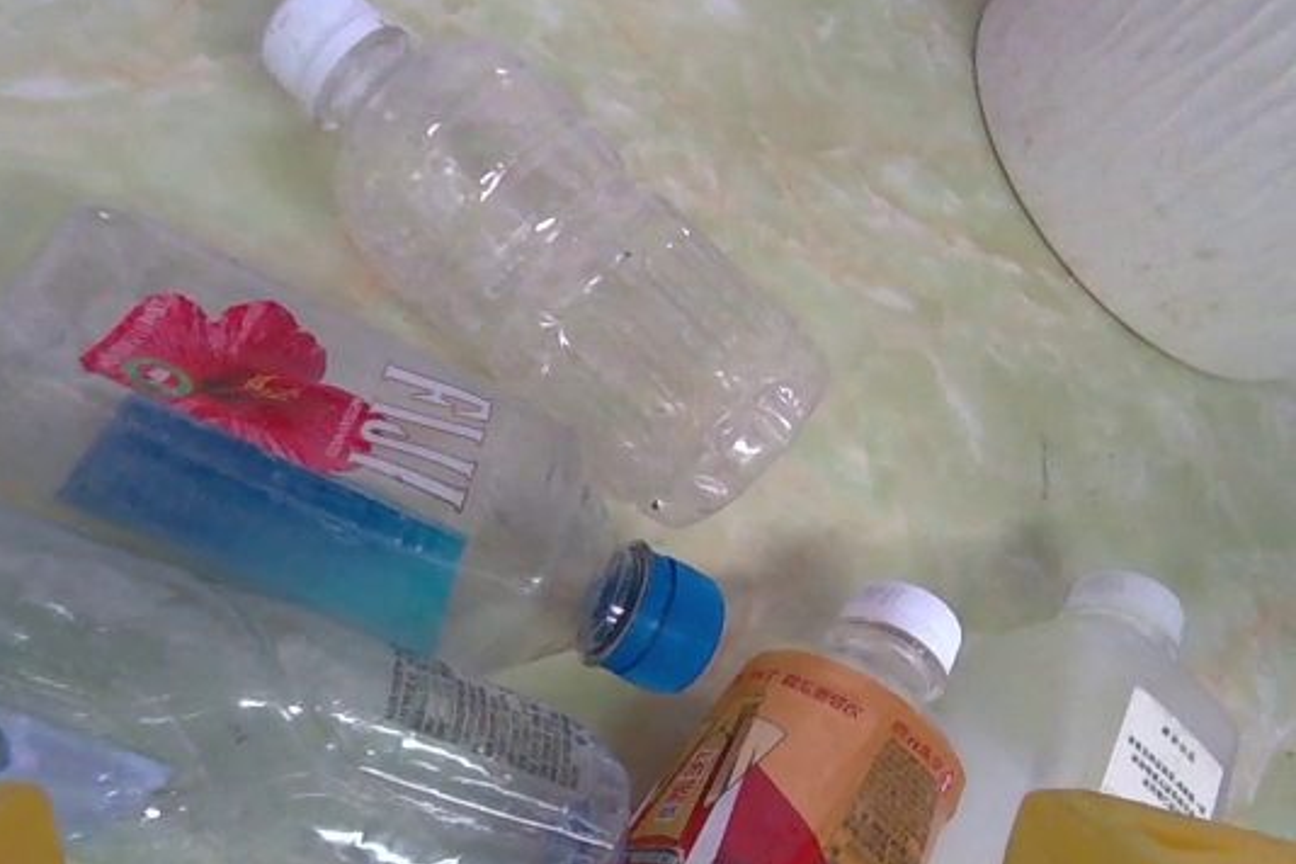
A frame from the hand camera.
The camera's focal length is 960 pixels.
Operator: If this camera image were flipped horizontally once, which side of the blue-labelled bottle at <161, 389> would the white-capped bottle at <501, 214> be on: left or right?
Robot: left
Operator: If I put my fingers on the right side of the white-capped bottle at <501, 214>, from the camera's view, are they between the white-capped bottle at <501, 214> and the blue-labelled bottle at <161, 389>?
Robot: no
